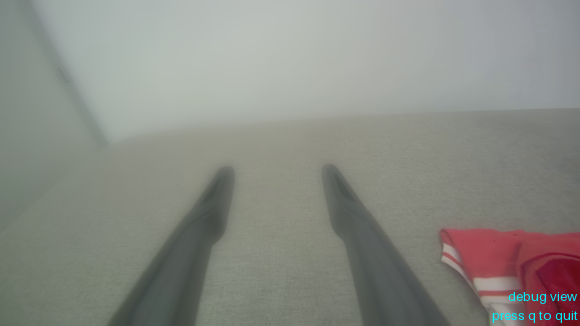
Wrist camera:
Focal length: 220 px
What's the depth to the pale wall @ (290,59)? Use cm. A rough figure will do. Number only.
53
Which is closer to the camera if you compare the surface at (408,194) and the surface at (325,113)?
surface at (408,194)
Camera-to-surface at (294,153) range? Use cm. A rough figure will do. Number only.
32
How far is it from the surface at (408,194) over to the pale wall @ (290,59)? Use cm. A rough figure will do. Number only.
42
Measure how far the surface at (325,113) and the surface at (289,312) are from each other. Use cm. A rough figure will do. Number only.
51
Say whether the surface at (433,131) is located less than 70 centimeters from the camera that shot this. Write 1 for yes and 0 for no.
1
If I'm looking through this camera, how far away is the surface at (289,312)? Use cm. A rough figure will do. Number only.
16
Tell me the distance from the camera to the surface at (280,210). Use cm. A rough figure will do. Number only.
23
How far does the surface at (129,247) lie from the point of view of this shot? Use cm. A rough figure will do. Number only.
21
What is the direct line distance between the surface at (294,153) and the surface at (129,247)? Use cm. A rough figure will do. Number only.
22
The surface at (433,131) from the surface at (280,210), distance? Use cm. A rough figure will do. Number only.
29
